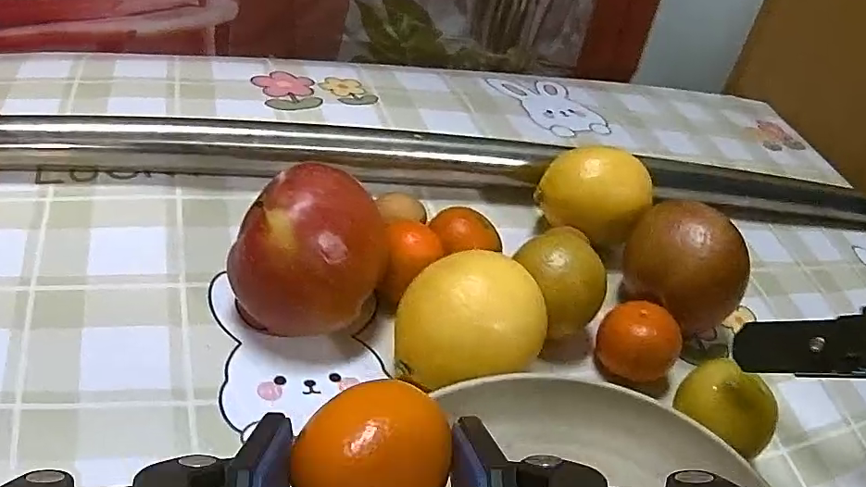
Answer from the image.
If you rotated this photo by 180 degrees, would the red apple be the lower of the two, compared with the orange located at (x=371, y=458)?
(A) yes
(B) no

(A)

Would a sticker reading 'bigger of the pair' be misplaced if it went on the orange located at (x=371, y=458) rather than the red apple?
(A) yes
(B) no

(A)

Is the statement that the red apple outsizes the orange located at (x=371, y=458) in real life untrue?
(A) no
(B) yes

(A)

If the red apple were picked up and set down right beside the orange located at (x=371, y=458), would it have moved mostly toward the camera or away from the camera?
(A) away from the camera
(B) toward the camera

(B)

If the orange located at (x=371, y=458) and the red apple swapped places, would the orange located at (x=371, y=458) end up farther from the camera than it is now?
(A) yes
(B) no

(A)

